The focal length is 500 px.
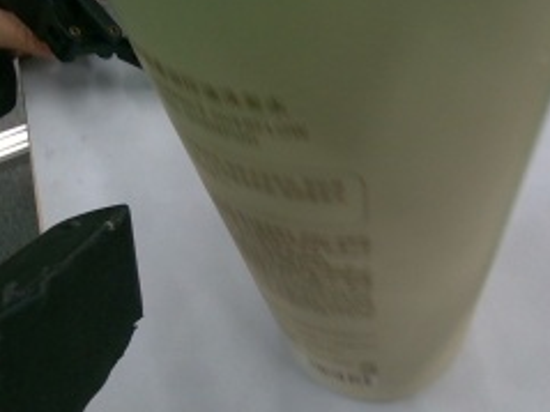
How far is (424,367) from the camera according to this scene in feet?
0.540

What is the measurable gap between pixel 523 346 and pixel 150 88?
0.834 ft

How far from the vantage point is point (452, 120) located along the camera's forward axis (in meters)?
0.068

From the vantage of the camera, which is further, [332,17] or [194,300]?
[194,300]

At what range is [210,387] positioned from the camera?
21.0 centimetres

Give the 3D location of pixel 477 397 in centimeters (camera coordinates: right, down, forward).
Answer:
(7.8, 7.3, 18.5)

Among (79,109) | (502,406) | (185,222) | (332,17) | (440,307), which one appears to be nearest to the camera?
(332,17)

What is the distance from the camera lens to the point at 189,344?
0.223 meters

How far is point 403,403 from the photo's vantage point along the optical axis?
0.190m

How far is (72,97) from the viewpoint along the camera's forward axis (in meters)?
0.331

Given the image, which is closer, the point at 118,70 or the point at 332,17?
the point at 332,17

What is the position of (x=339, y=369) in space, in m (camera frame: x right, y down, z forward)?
(0.021, 0.052, 0.160)

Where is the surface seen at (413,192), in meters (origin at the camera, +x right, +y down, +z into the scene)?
(0.023, -0.002, 0.079)

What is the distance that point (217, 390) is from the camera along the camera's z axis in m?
0.209

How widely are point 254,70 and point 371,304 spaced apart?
6.9 cm

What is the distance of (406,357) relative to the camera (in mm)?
148

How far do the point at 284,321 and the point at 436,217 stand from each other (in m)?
0.074

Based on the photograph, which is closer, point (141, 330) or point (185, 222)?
point (141, 330)

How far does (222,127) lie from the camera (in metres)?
0.074

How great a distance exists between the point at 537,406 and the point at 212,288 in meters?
0.143

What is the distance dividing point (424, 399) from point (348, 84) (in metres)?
0.165

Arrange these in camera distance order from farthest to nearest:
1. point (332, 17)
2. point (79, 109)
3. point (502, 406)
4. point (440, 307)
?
1. point (79, 109)
2. point (502, 406)
3. point (440, 307)
4. point (332, 17)

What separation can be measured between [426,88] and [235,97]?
2.5 cm
